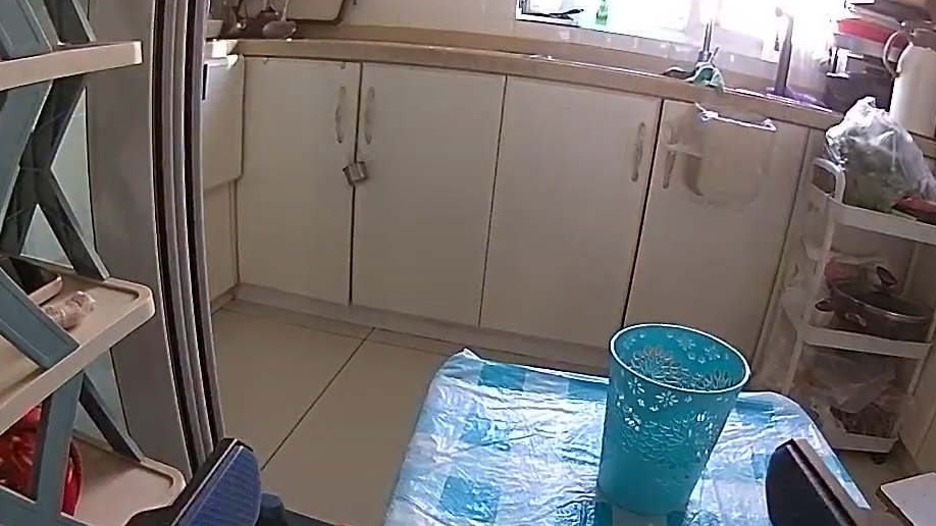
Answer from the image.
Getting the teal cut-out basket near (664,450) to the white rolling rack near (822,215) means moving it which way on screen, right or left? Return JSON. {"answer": "right"}
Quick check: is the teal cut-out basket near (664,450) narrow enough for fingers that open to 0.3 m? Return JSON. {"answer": true}
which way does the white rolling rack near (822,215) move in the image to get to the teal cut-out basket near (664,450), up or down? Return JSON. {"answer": "down"}
